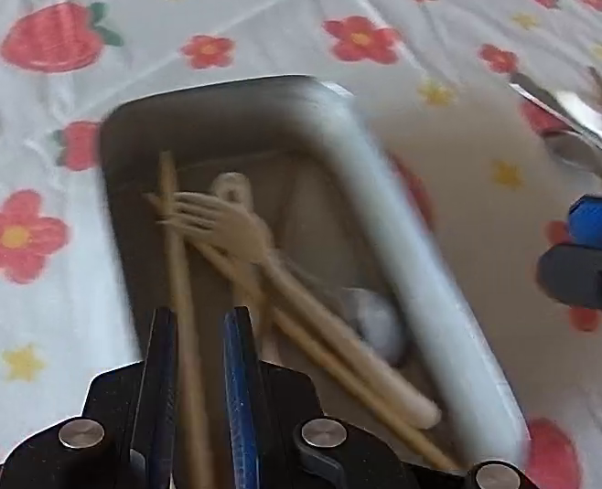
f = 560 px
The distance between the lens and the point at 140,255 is 0.255 m.
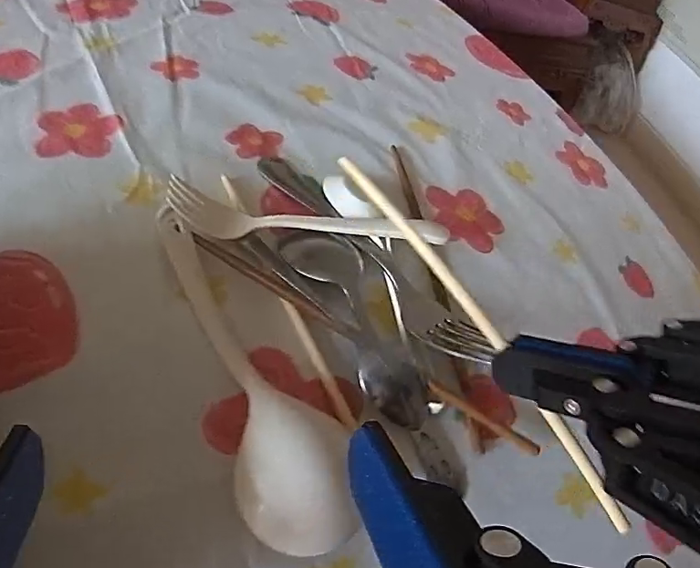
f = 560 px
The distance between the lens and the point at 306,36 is 0.439 m.
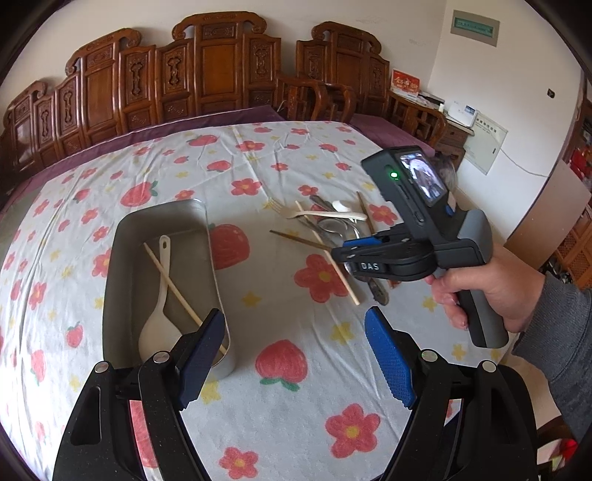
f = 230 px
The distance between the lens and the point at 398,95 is 1.164 m.
